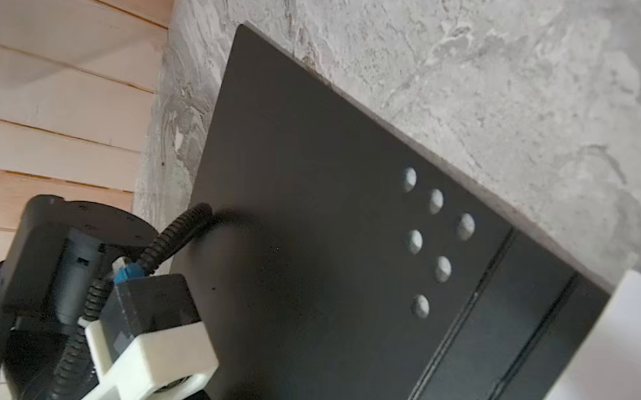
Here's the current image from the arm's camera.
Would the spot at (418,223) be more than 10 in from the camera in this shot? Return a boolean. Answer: False
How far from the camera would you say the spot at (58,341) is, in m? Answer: 0.263 m.
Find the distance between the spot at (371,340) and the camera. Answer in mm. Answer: 161 mm.
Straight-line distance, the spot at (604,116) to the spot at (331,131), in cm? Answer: 11.4 cm.
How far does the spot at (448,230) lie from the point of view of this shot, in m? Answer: 0.139 m.
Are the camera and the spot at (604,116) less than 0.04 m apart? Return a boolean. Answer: False
